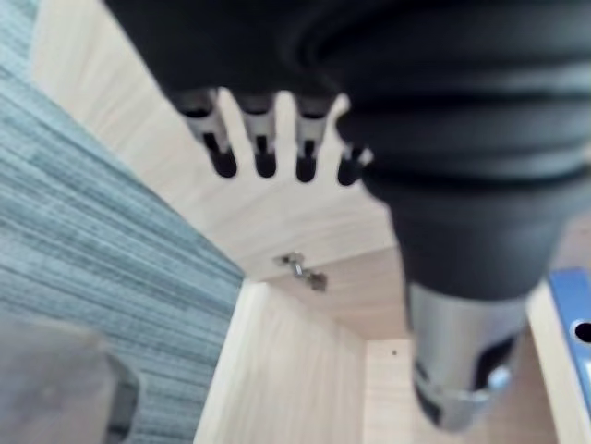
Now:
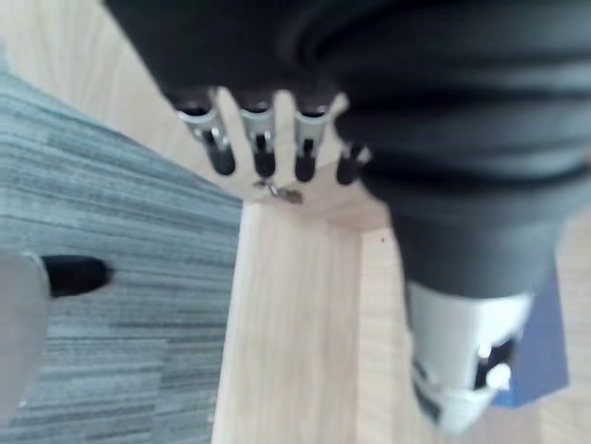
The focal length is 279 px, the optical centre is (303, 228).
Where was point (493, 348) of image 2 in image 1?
on the gripper
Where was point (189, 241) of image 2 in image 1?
[168, 320]
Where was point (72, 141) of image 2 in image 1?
[63, 167]
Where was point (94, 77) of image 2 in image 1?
[144, 91]
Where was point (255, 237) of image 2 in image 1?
[255, 325]
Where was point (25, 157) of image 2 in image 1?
out of view
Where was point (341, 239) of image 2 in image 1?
[346, 343]
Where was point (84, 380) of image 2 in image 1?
out of view
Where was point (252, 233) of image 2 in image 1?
[251, 320]
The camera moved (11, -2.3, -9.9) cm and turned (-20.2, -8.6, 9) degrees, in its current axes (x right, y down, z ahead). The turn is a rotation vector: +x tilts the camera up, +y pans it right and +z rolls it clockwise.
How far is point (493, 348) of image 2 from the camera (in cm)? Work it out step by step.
Same point in image 1: it moves with the camera, so can't triangulate
Depth ≈ 6.1 cm
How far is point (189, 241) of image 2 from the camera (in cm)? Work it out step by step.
Same point in image 1: (168, 320)
Lens distortion: small
With the camera's turn undone = (168, 320) rotated by (20.2, 8.6, -9) degrees = (230, 231)
Shift in x = 230 - 189 = 41 px
Pixels from centre = 230 - 303 = -73 px
Depth = (focal length * move right - pixels from centre * move ahead) / shift = (279 * 11 - (-73) * (-9.9)) / 41 = (3069 - 722.7) / 41 = 2346.3 / 41 = 57.2 cm
